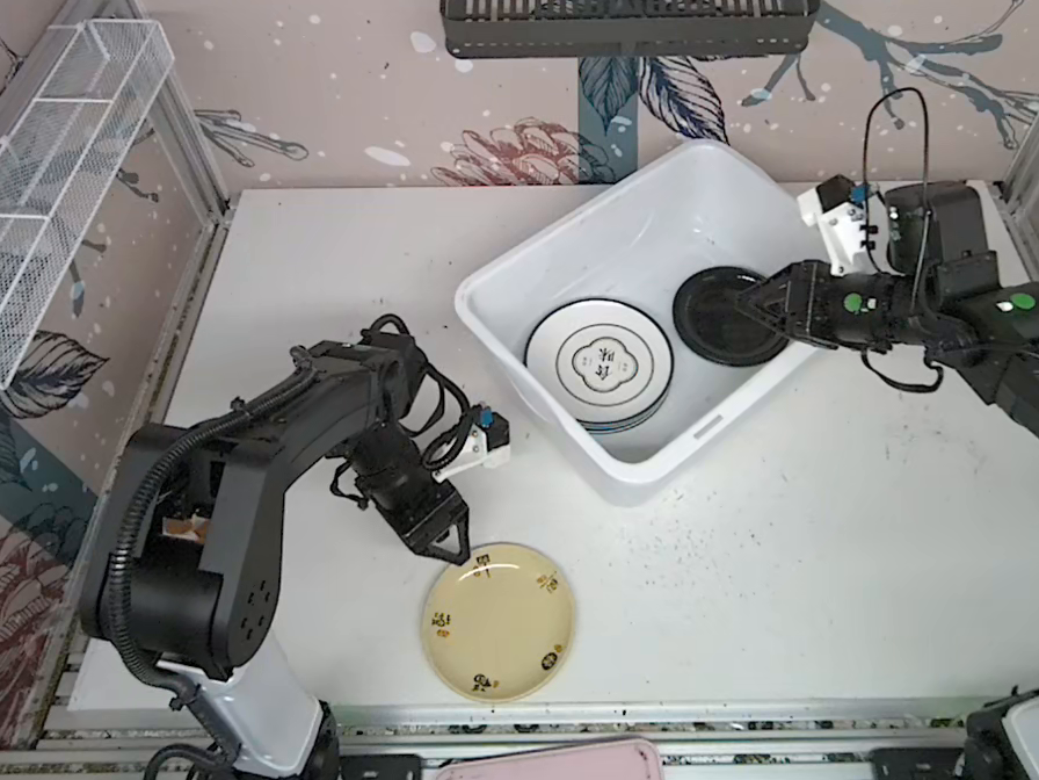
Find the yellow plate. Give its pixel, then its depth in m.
(498, 625), 0.852 m
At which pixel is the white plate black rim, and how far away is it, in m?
(605, 360), 1.025 m
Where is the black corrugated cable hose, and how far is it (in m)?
(124, 513), 0.441 m
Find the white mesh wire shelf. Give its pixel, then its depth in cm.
(11, 245), 76.8 cm
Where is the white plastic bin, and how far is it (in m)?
(692, 210), 1.127 m
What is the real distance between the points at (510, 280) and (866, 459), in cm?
45.7
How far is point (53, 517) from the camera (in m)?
0.913
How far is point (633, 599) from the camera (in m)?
0.866
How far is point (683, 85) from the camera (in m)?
1.152
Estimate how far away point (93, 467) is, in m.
0.990
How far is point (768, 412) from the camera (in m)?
0.996
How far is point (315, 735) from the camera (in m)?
0.652
